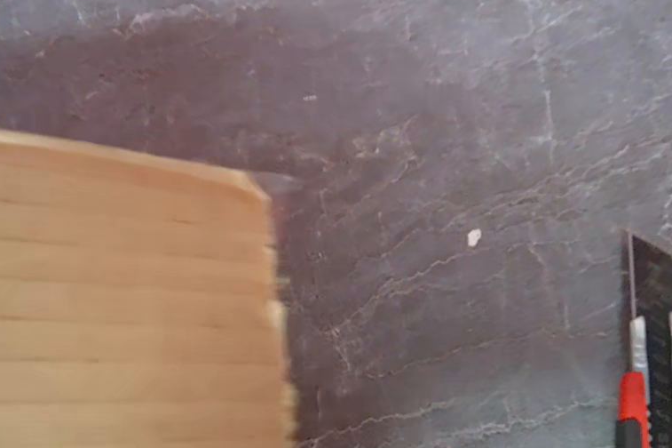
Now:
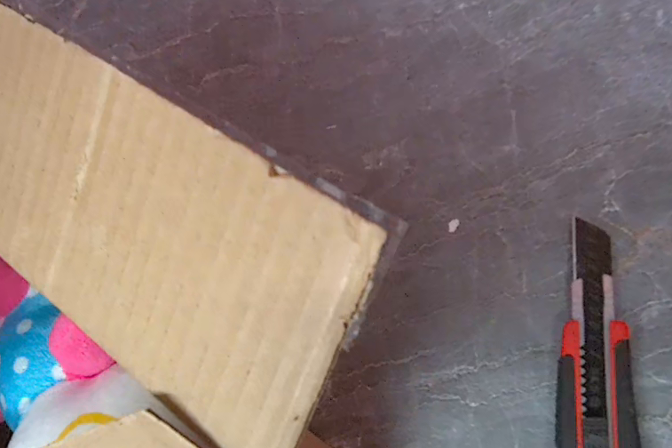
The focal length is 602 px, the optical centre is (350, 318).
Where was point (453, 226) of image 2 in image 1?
[473, 238]
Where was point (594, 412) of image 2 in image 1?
out of view
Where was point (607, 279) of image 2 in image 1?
out of view
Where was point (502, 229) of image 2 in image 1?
[536, 246]
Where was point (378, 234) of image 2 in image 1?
moved
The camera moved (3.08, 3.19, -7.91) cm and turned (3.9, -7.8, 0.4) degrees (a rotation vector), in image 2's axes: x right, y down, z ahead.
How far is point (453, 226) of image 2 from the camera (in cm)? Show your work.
In image 1: (473, 238)
Lens distortion: small
With the camera's turn undone = (473, 238) rotated by (-3.9, 7.8, -0.4) degrees = (560, 276)
Parallax in x = 560 - 453 = 107 px
Pixels from centre = 560 - 350 = 210 px
Depth = (focal length * move right - pixels from centre * move ahead) / parallax = (602 * 3.08 - 210 * (-7.91)) / 107 = (1854.16 - (-1661.1)) / 107 = 3515.26 / 107 = 32.9 cm
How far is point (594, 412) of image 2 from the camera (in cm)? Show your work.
In image 1: out of view, so can't triangulate
Depth ≈ 27.1 cm
